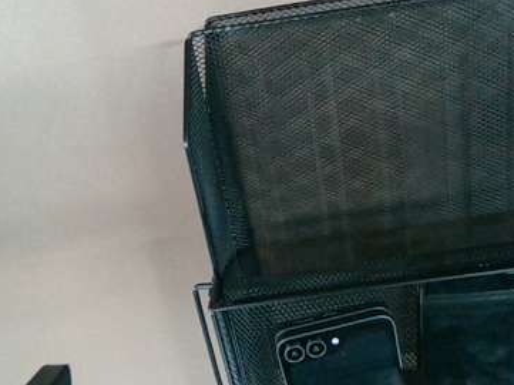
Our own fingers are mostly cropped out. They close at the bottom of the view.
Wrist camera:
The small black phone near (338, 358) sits 33 cm from the camera.
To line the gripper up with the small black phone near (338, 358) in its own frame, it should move 5 cm right and 7 cm down.
